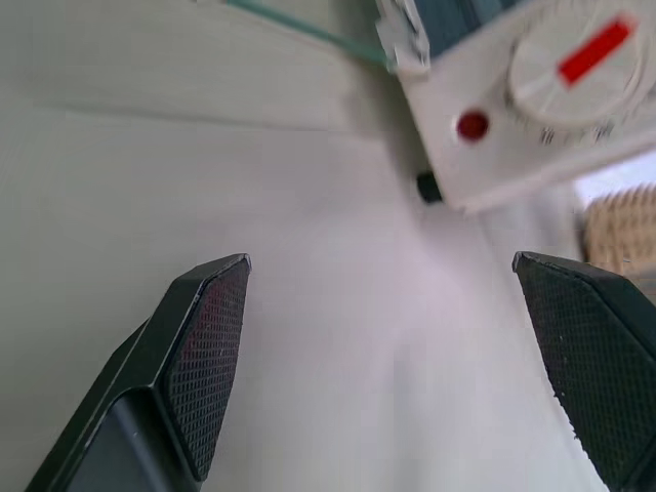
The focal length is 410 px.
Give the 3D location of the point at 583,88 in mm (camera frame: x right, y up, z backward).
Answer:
(92, 55, -141)

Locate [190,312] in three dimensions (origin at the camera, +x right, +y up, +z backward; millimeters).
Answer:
(-22, -11, -68)

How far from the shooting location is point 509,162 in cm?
16.2

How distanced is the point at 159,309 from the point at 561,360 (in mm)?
78

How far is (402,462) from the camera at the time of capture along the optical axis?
5.84 inches

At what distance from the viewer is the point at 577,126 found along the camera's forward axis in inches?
5.73

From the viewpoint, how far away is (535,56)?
14.7 cm

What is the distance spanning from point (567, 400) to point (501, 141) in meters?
0.11

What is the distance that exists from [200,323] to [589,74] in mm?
152

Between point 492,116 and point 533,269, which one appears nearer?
point 533,269

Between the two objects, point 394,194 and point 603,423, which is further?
point 394,194

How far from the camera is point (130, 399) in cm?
5.6

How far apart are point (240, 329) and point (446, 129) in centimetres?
12.4

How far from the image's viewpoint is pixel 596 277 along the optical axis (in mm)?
73

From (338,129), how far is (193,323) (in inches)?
5.39

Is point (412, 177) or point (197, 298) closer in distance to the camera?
point (197, 298)

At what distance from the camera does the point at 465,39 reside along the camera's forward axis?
0.16 meters

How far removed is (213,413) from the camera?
7.3 centimetres

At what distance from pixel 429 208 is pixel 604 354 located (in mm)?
156

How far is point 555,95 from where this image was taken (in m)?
0.15

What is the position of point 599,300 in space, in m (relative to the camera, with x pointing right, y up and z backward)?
(0.047, -0.009, -0.068)

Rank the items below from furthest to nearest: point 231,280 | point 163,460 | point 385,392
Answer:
point 385,392 > point 231,280 > point 163,460

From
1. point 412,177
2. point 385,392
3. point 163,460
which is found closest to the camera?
point 163,460
